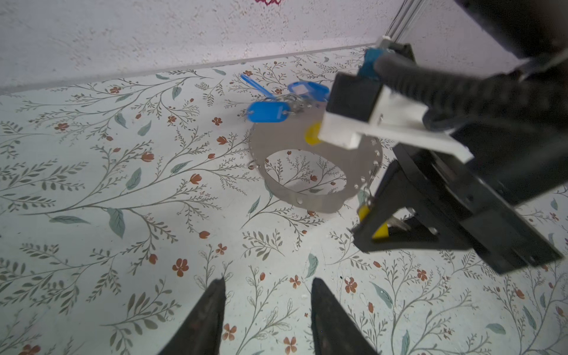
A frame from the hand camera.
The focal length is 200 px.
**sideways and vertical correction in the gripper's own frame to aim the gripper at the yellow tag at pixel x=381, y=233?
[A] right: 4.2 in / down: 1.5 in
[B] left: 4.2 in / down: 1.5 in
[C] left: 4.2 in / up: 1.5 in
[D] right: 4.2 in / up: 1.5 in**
[A] right: 4.2 in / down: 1.5 in

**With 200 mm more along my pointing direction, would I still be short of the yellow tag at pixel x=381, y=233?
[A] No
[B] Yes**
[A] No

